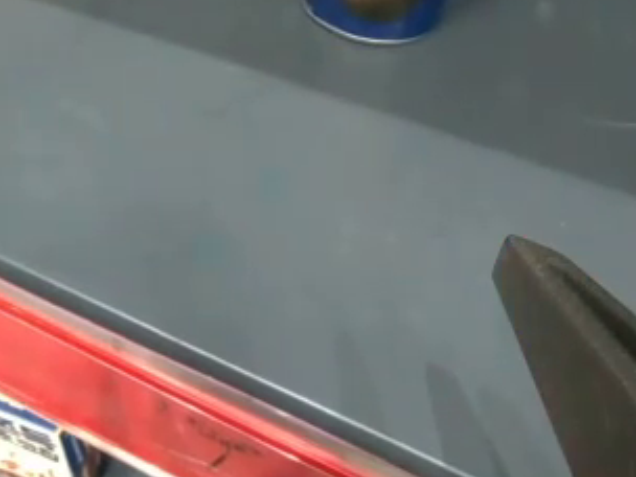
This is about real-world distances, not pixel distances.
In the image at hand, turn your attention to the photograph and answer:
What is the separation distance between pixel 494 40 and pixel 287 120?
0.394 ft

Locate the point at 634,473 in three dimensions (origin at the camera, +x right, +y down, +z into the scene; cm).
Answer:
(4.0, 3.0, 9.4)

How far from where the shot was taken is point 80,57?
31.0cm

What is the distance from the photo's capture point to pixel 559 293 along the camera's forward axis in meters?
0.114

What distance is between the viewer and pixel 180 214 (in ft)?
0.852

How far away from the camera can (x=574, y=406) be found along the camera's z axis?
4.25 inches

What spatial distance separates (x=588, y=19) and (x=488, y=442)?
248 mm

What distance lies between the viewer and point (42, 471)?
1.706ft

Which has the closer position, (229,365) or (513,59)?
(229,365)

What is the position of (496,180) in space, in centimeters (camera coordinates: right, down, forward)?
(7.1, -2.3, 29.6)

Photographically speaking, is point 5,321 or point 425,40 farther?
point 425,40

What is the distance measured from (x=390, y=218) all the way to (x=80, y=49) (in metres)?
0.166

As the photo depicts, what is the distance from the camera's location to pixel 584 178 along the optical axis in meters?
0.305

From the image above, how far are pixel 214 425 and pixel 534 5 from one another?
0.282 metres

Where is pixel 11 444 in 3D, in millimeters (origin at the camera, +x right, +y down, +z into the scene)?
(-243, 165, 505)

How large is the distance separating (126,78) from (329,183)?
10.7cm

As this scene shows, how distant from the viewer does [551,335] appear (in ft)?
0.375

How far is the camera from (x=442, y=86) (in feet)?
1.081

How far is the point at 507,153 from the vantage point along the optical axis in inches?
12.11

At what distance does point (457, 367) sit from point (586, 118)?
0.151 meters

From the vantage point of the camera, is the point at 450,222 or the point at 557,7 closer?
the point at 450,222
